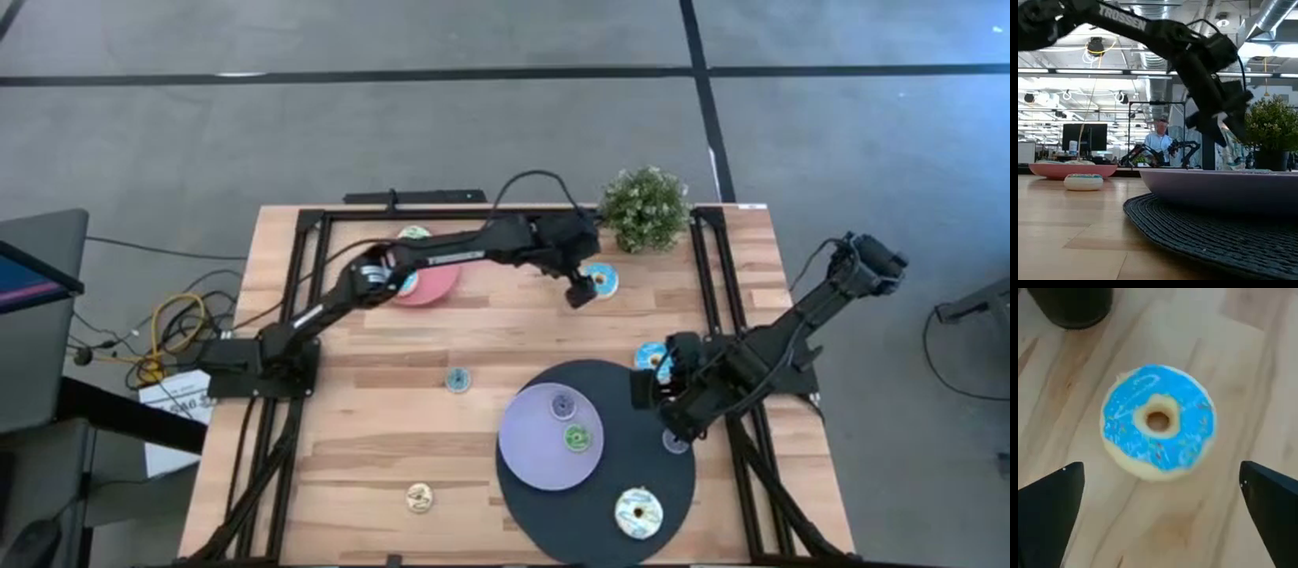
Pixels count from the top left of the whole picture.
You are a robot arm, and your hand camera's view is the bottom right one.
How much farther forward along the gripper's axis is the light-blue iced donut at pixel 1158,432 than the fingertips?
6.3 cm

